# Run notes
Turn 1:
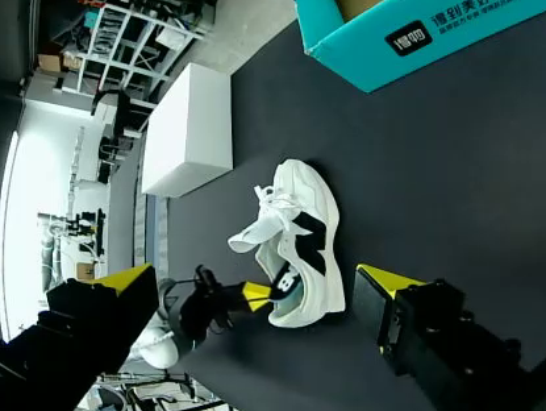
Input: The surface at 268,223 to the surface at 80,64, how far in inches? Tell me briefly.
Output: Approximately 180.3 inches.
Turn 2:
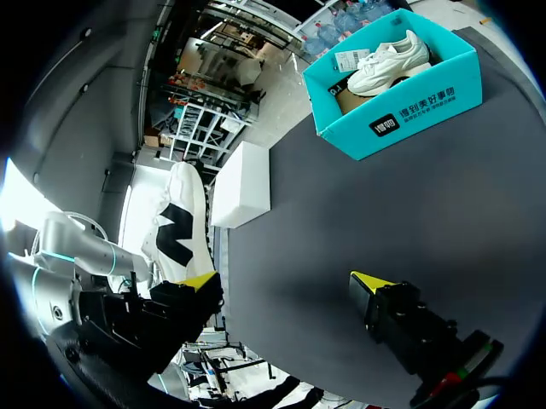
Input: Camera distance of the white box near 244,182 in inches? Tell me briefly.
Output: About 26.8 inches from the camera.
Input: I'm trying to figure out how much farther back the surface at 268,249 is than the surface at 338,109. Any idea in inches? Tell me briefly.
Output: I'd say 8.8 inches.
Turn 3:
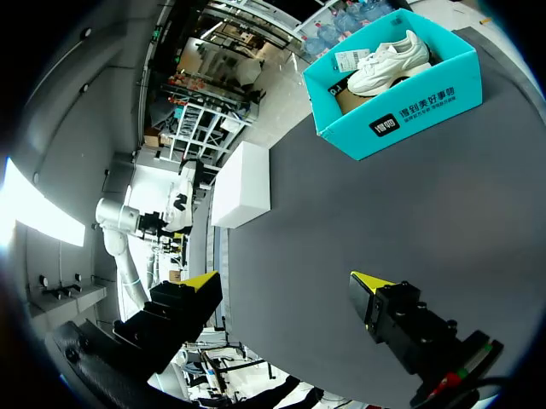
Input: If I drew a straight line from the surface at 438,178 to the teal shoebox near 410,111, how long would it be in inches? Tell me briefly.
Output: Roughly 5.7 inches in a straight line.
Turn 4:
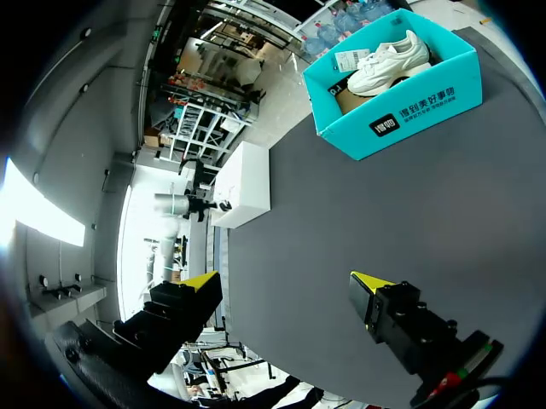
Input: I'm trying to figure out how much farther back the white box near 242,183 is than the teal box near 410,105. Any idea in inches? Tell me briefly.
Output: by 17.3 inches
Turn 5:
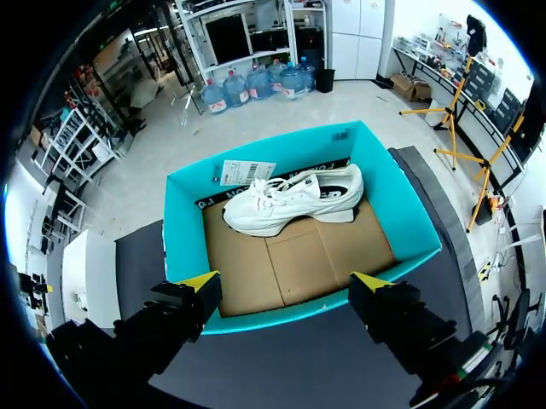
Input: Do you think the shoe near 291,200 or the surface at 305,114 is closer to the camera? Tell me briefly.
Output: The shoe near 291,200 is closest.
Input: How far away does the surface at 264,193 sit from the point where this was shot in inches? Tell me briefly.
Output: It's roughly 13.3 inches from the lens.
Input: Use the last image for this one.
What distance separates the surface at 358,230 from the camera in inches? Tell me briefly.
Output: Roughly 14.4 inches from the viewpoint.
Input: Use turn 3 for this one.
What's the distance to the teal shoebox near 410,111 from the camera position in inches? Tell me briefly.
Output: It's 9.7 inches away.
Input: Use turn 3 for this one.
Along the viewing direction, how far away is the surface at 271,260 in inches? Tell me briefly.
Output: About 26.4 inches.
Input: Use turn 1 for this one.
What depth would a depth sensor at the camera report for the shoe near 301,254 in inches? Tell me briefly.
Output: The depth is 16.0 inches.
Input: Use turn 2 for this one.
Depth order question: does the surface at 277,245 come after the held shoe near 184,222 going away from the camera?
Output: Yes.
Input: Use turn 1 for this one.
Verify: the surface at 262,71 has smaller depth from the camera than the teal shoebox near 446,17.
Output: No.
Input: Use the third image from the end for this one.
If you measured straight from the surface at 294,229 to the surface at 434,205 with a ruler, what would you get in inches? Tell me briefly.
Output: roughly 16.7 inches
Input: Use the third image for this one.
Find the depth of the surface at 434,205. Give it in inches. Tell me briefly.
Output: Somewhere near 10.5 inches.
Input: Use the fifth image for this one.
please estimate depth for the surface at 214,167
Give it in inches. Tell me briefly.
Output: The camera is 12.4 inches from the surface at 214,167.
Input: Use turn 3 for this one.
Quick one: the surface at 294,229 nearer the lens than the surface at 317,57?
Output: Yes.
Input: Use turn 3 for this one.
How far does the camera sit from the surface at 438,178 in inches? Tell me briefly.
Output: It's 10.2 inches away.
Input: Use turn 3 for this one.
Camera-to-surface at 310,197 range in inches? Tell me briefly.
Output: Looks like 22.0 inches.
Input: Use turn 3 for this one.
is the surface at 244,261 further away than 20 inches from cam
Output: Yes.
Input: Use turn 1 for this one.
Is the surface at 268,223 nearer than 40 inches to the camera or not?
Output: Yes.
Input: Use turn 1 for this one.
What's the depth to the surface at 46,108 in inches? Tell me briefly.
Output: Looks like 130.0 inches.
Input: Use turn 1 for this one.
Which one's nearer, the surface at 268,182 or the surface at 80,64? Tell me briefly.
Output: The surface at 268,182, by the look of it.
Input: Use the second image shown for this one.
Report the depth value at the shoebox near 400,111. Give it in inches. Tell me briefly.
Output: It's roughly 9.9 inches from the lens.
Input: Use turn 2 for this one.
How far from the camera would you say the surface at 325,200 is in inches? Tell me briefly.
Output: About 20.0 inches from the camera.
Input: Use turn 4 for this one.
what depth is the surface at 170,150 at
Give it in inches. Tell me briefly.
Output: Approximately 159.1 inches.
